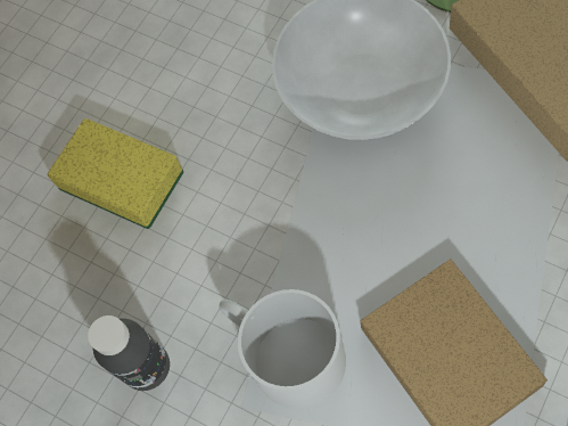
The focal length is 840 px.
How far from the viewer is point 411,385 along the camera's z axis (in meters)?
0.734

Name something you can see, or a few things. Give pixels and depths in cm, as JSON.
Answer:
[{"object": "box", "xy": [565, 50], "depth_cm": 83.3}, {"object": "bottle", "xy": [129, 352], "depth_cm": 71.3}, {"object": "mug", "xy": [290, 346], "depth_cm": 78.8}]

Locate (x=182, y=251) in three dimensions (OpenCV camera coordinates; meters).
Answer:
(-0.100, 0.038, 0.846)

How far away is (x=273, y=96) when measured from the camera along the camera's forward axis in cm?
90.5

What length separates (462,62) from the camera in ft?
2.928

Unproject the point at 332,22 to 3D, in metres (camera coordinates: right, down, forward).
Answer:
(0.053, -0.205, 0.904)

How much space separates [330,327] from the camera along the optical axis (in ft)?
2.532

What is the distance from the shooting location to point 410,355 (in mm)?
744

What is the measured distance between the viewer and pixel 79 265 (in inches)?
33.65

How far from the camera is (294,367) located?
2.560 feet

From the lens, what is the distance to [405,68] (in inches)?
35.09
